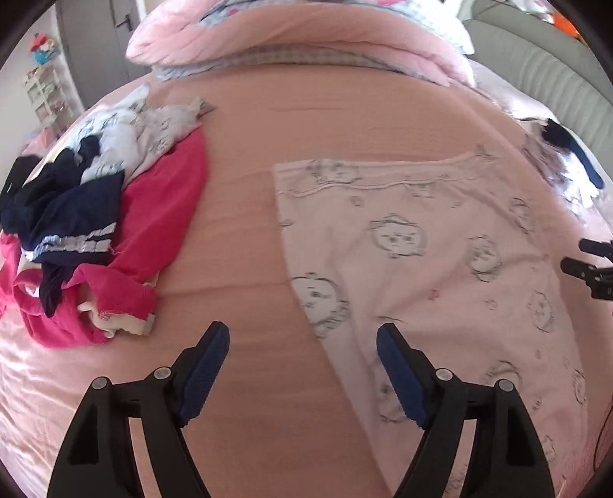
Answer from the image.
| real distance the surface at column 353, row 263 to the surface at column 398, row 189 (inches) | 3.4 |
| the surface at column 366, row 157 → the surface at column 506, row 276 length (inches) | 6.9 |
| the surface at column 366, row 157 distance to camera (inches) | 9.0 |
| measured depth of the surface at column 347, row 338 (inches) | 4.9 |
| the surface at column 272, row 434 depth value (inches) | 3.8 |
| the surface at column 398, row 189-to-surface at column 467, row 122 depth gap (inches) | 5.3 |
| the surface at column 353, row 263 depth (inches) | 5.8 |
